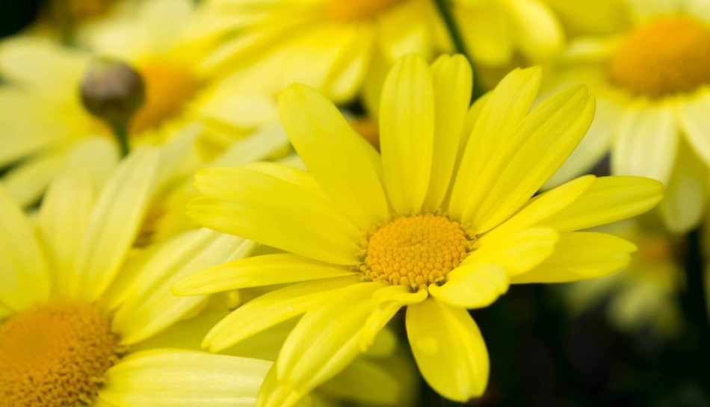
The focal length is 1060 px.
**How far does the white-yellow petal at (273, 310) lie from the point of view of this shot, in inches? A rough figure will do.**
About 5 in from the camera.

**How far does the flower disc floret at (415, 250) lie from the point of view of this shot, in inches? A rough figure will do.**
About 5 in from the camera.

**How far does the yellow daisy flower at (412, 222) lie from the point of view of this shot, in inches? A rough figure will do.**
About 5 in from the camera.

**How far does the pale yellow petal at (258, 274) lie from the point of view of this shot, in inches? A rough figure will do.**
About 5 in from the camera.

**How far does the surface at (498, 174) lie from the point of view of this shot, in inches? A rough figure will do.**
About 5 in from the camera.

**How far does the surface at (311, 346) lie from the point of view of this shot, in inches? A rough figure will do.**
About 4 in from the camera.

